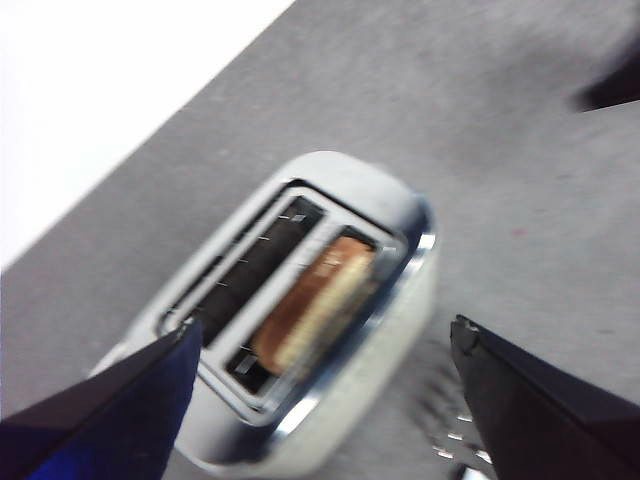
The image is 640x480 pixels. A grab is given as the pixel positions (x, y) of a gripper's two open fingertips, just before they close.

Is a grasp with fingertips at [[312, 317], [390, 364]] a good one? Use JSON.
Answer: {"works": false, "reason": "finger_hits_object"}

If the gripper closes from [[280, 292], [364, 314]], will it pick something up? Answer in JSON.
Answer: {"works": true}

